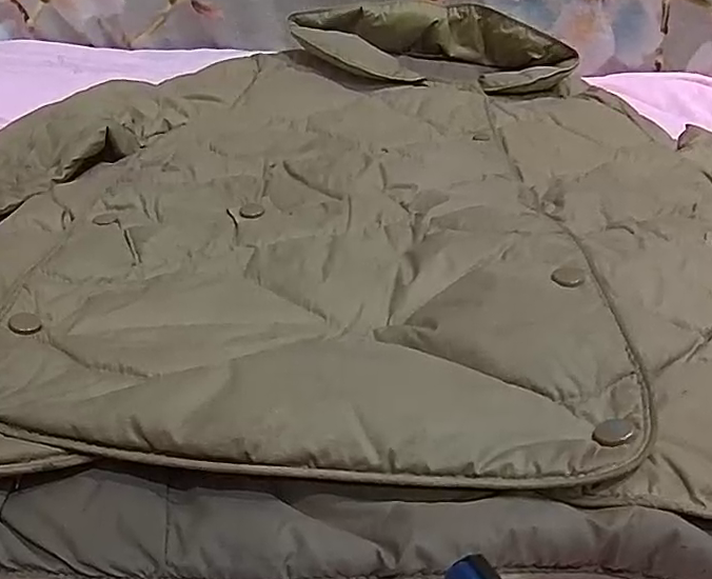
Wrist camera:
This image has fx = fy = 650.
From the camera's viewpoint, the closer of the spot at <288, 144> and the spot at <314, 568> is the spot at <314, 568>.
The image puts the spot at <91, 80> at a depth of 0.585 metres.
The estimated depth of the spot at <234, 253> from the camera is 0.289 metres.
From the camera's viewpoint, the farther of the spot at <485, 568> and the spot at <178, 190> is the spot at <178, 190>.
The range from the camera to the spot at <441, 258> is 0.273 metres.
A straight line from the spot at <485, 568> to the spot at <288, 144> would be 0.353 metres long.
